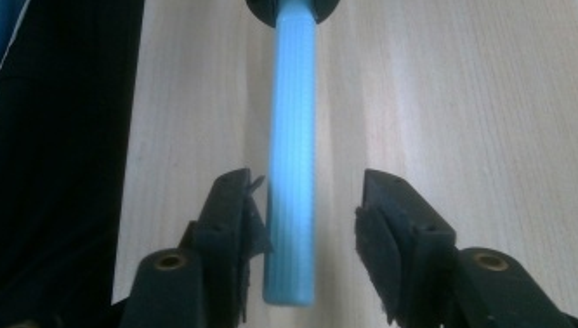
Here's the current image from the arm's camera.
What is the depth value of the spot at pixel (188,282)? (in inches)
2.4 in.
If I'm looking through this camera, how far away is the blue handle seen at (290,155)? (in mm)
108 mm.
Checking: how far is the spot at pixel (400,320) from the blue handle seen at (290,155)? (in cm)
5.1 cm.
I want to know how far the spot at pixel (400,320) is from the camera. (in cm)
7.7 cm.
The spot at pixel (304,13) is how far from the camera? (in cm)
12.1 cm.
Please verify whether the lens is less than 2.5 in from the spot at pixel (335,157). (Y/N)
N.
